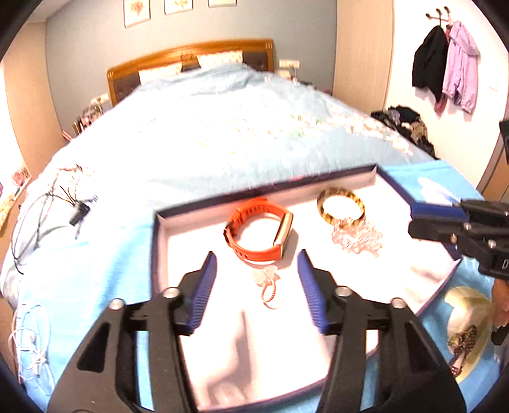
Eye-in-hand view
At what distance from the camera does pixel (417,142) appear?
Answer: 41.7 inches
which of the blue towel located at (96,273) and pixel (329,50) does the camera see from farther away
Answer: pixel (329,50)
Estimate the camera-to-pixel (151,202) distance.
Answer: 12.9 inches
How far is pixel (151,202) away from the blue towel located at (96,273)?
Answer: 7.8 inches
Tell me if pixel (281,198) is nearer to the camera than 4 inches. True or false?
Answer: false
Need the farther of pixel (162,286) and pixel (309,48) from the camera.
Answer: pixel (309,48)
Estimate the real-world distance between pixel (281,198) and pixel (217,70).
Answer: 66.7 inches
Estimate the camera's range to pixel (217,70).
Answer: 54.8 inches
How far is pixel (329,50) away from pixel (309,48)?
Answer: 11.6 inches
